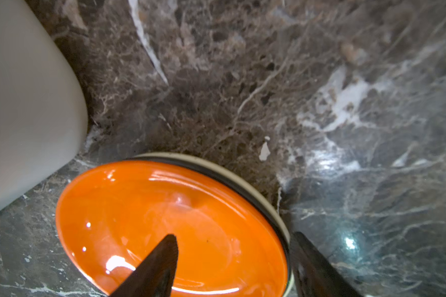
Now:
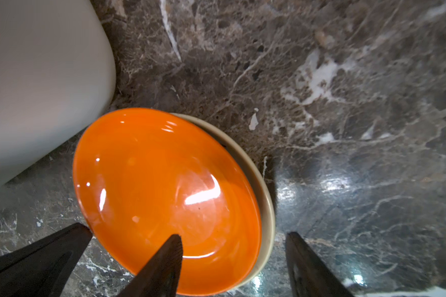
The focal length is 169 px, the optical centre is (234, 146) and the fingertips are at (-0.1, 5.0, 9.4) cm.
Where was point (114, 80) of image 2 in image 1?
[84, 111]
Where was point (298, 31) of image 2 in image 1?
[320, 44]
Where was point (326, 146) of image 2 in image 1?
[350, 175]
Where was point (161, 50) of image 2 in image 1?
[141, 71]
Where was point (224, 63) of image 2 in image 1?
[224, 85]
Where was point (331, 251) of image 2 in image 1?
[352, 273]
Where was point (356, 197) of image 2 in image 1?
[382, 224]
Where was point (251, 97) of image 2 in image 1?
[260, 124]
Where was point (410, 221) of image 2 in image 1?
[439, 244]
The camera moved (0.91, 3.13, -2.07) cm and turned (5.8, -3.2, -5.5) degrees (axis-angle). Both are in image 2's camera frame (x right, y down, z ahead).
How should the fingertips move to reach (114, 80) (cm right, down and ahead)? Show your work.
In image 1: (84, 111)
Lens distortion: small, but non-square pixels can throw off triangulation
Depth ≈ 13.2 cm
Right of the camera ≈ -9.4 cm
Down from the camera ≈ -4.8 cm
Offset = (right, down, depth) - fingertips = (-9.4, -4.8, 13.2) - (-0.1, 5.0, 9.4) = (-9.3, -9.8, 3.8) cm
Would the fingertips close on that exact spot? no
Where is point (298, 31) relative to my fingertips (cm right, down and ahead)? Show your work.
In image 1: (320, 44)
Lens distortion: small
Corrected for the turn = (320, 44) rotated by (-5.8, 3.2, 5.5) degrees = (336, 72)
Disparity in y = 72 - 31 = 41 px
Pixels from centre = 72 - 146 = -74 px
Depth = (focal length × move down - pixels from centre × move ahead) / disparity = (169 × 3.13 - (-74) × (-2.07)) / 41 = (528.97 - 153.18) / 41 = 375.79 / 41 = 9.2 cm
Right of the camera ≈ 3.5 cm
Down from the camera ≈ -5.8 cm
Offset = (right, down, depth) - fingertips = (3.5, -5.8, 9.2) - (-0.1, 5.0, 9.4) = (3.6, -10.8, -0.2) cm
Would the fingertips close on that exact spot? no
